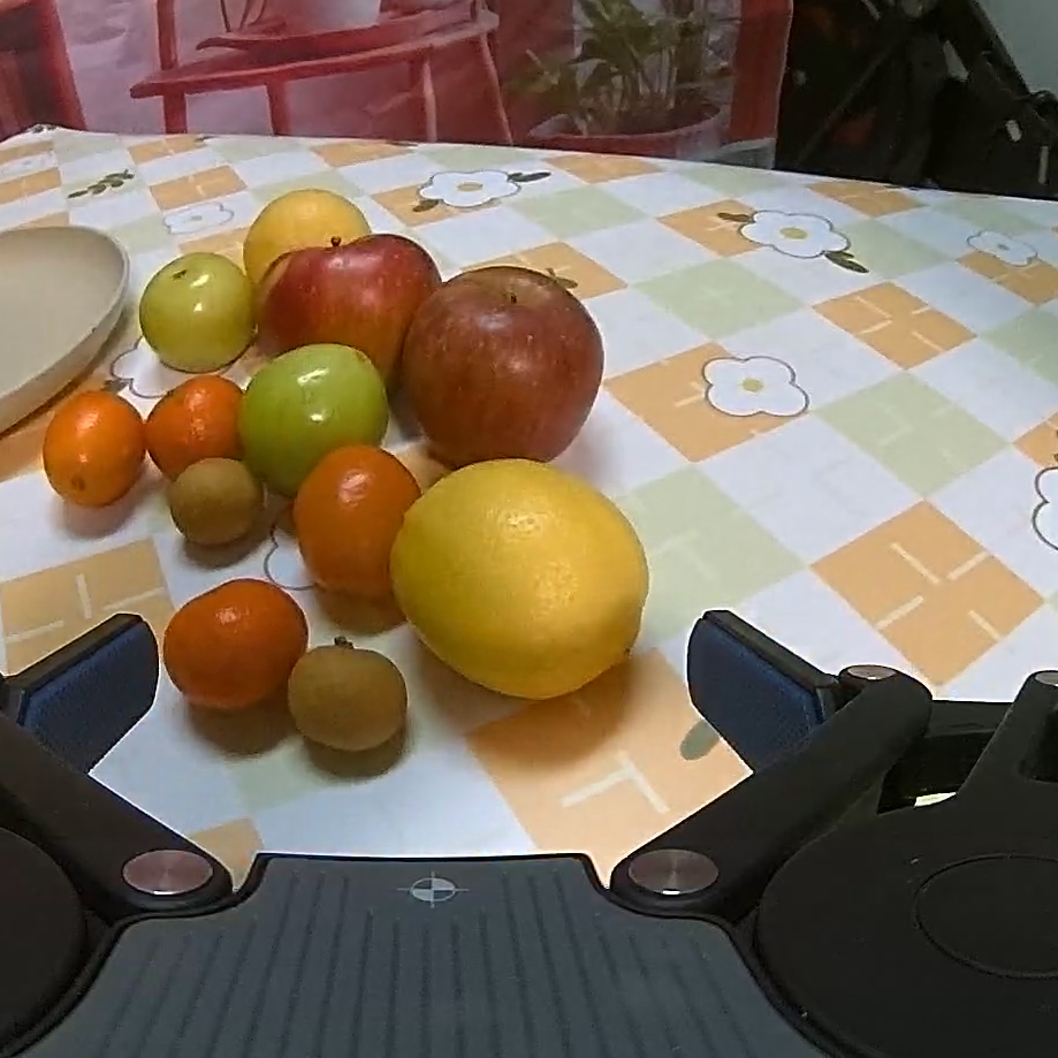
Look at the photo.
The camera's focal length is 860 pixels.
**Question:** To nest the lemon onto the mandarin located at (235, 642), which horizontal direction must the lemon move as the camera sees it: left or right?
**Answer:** left

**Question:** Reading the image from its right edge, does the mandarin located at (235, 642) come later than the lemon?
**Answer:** yes

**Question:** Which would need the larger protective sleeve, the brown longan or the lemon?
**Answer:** the lemon

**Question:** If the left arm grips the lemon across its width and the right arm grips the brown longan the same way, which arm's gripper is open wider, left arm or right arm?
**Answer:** left arm

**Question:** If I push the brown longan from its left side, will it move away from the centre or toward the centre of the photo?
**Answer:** toward the centre

